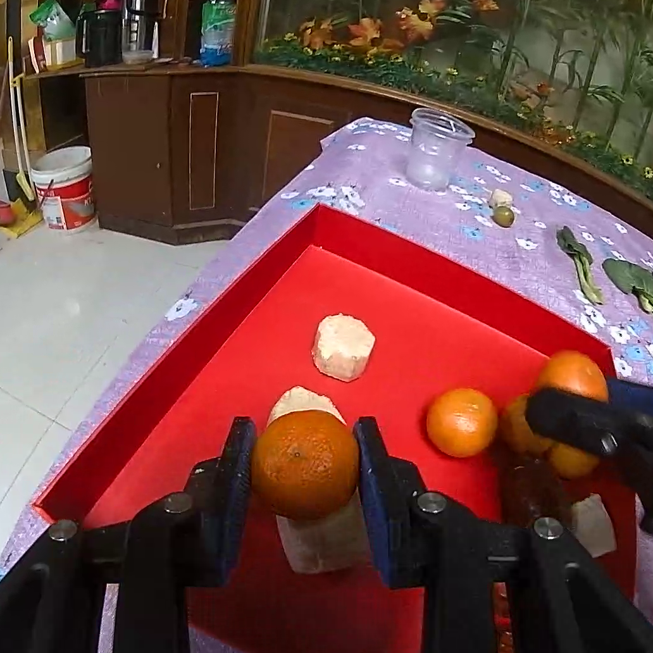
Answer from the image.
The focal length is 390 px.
Sweeping the small green fruit at (504,215) closer to the pale cut cylinder chunk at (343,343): fingers go on which side of the small green fruit at (504,215), left or right, in the camera view?
A: left
B: right
B

If you ran a tape measure from the lens to each object, which of the small green fruit at (504,215) or the pale cut cylinder chunk would give the larger reading?
A: the small green fruit
B: the pale cut cylinder chunk
A

Held up as a printed transparency and seen from its reverse side, which side of the small green fruit at (504,215) would the pale cut cylinder chunk be on, right or left?
A: right
B: left
A

Towing the small green fruit at (504,215) and the pale cut cylinder chunk away from the lens together, is the small green fruit at (504,215) the trailing one?
A: yes
B: no
B

Cropping away the half of the image without the part of the shallow red cardboard tray at (448,326), which half would be kept, right or left?
A: right
B: left
A

Nudging the shallow red cardboard tray at (448,326) so it sits nearer the image's vertical centre line means moving it which way, left or right?
A: right
B: left
B

